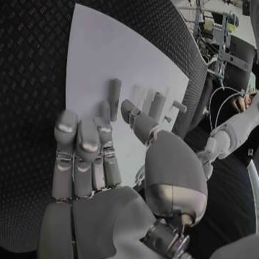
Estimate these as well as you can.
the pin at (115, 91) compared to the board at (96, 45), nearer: the board
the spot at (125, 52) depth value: 12.8 centimeters
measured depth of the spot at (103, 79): 12.4 centimeters
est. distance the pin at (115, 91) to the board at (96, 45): 5.6 centimeters
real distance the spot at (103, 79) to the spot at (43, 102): 8.3 centimeters
